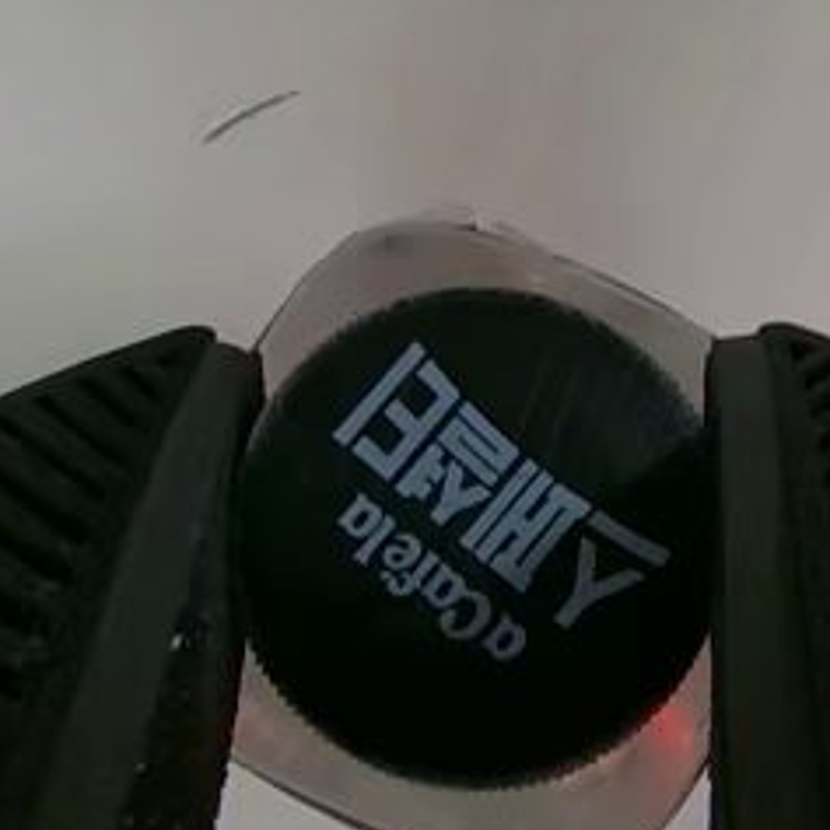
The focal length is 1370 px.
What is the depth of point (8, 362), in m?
0.301
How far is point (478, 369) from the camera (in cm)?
11.1
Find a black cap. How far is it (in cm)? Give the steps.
Pixel: (478, 555)
Endpoints: (474, 292), (474, 786)
Size in the image = 786 − 292 = 494 px
Actual size ≈ 3.9 cm
Distance from the camera = focal length × actual size / size in the image = 1370 × 3.9 / 494 = 10.8 cm
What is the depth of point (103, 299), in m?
0.307
